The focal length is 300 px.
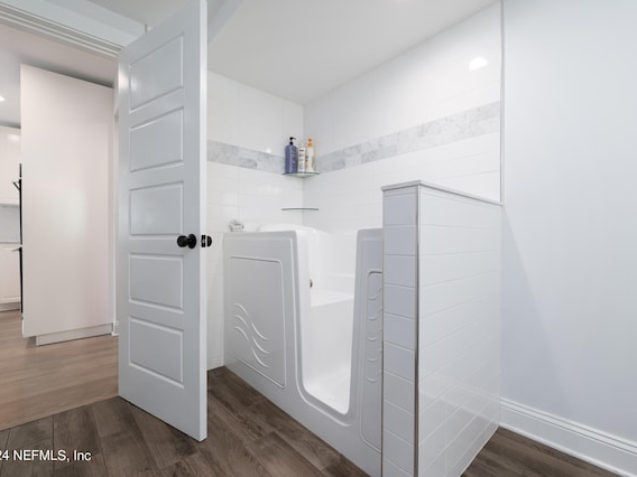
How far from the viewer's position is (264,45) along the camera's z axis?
5.90 feet

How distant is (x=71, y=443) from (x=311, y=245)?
1.54 meters

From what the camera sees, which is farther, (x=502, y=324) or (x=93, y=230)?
(x=93, y=230)

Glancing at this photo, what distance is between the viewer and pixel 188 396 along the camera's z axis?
135 cm

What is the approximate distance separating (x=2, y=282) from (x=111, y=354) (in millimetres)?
2621

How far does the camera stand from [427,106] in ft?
5.54

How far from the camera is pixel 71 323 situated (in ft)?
8.80

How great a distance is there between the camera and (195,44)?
1343mm

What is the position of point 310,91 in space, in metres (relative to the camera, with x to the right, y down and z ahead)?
(-0.06, -1.13, 2.33)

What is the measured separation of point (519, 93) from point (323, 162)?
1.34 m

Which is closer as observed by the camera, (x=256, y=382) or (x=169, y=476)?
(x=169, y=476)

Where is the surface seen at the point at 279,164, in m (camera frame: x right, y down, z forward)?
(-0.30, -0.59, 2.42)

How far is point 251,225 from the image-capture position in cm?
222

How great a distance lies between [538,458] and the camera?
1171 mm

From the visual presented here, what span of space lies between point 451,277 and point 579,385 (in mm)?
763

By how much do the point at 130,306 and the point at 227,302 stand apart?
0.58 metres

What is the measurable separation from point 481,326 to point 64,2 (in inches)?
103

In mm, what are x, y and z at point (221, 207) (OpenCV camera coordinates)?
(-665, -213, 2116)

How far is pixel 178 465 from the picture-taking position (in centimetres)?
116

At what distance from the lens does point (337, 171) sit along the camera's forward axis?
7.40ft

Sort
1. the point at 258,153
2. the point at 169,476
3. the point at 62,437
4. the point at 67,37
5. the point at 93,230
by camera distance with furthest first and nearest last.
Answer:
the point at 93,230 > the point at 258,153 > the point at 67,37 > the point at 62,437 > the point at 169,476

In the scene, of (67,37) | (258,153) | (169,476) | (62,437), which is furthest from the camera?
(258,153)

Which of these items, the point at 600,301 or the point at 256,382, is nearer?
the point at 600,301
